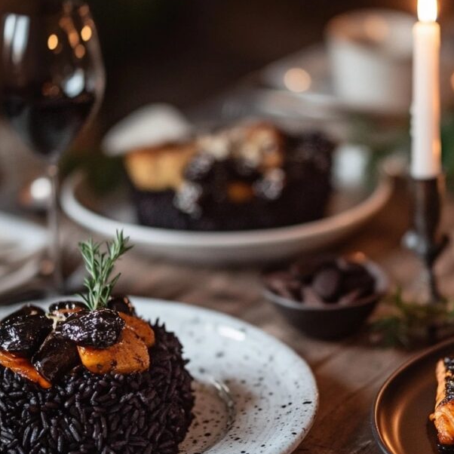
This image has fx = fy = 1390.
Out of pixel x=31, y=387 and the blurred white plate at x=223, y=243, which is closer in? pixel x=31, y=387
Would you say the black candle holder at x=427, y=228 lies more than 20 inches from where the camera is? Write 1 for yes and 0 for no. 1
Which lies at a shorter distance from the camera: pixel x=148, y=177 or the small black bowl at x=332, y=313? small black bowl at x=332, y=313
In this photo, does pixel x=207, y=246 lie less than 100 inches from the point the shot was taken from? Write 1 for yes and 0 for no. 1
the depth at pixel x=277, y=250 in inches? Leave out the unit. 43.8
